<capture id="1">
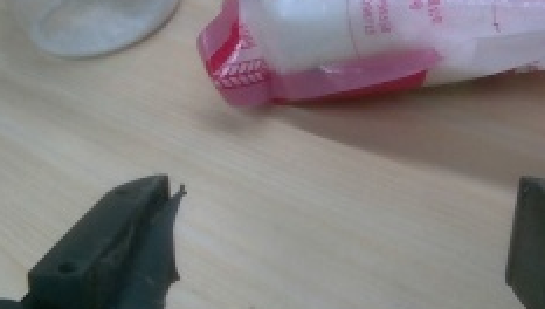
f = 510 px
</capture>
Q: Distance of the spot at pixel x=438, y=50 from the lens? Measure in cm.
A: 15.5 centimetres.
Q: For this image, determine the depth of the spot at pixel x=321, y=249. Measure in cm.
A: 15.8 centimetres.
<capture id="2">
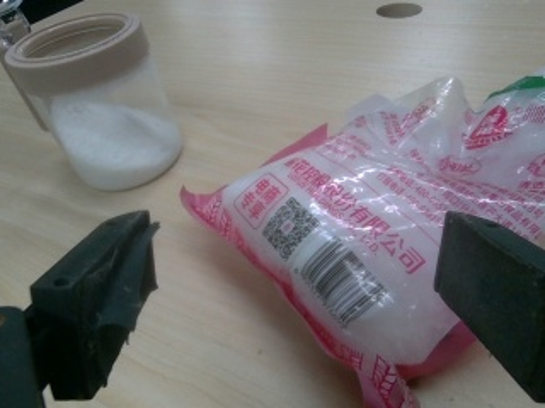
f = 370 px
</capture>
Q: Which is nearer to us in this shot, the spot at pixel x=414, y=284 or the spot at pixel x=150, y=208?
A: The spot at pixel x=414, y=284.
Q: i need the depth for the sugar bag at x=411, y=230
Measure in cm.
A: 13.4 centimetres.
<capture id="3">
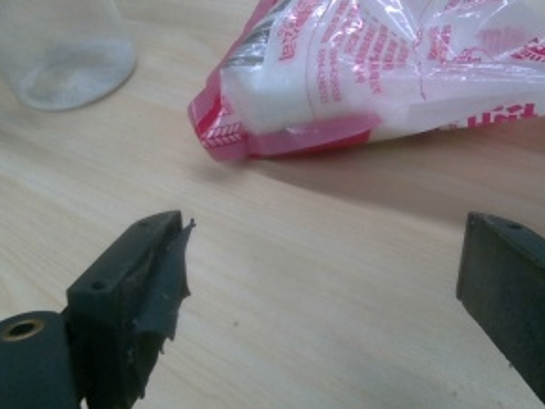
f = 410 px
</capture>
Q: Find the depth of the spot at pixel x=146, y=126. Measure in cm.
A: 23.0 centimetres.
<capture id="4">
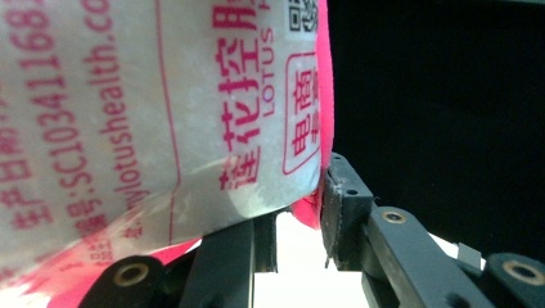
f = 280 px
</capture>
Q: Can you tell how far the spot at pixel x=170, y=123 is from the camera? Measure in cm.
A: 5.3 centimetres.
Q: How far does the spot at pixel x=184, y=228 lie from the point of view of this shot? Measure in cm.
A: 6.5 centimetres.
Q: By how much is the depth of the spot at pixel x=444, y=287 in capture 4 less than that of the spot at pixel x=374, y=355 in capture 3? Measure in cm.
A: 8.8 centimetres.
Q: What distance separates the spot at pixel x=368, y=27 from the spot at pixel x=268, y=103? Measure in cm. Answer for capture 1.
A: 5.8 centimetres.
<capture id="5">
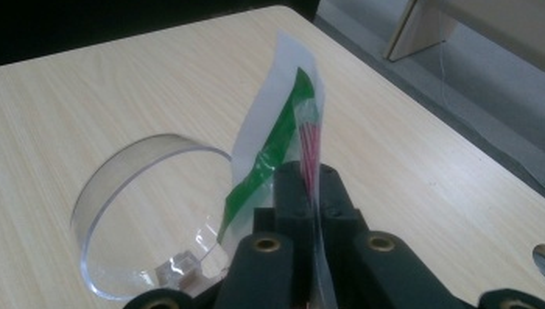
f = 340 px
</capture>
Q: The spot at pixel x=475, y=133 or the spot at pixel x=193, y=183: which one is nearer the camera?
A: The spot at pixel x=193, y=183.
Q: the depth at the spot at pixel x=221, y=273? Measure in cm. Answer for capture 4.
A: 5.4 centimetres.
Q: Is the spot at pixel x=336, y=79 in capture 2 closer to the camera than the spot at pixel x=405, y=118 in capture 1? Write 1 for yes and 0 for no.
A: 0
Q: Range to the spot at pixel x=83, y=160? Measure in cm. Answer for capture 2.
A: 23.2 centimetres.
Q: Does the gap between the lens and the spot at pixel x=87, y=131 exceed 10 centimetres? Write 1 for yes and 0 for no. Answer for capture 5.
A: 1
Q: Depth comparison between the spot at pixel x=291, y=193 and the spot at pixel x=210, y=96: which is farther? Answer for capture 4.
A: The spot at pixel x=291, y=193.
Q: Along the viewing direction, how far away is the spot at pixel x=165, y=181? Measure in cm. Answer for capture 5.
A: 33.2 centimetres.
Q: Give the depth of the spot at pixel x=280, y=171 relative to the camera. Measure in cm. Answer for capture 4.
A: 7.1 centimetres.
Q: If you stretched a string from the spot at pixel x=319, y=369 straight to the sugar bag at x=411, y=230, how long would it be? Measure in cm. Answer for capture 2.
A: 6.9 centimetres.
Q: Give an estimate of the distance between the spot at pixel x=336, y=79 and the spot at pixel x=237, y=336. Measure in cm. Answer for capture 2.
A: 24.3 centimetres.
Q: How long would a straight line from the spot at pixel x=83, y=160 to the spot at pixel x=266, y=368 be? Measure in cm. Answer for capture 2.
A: 17.1 centimetres.
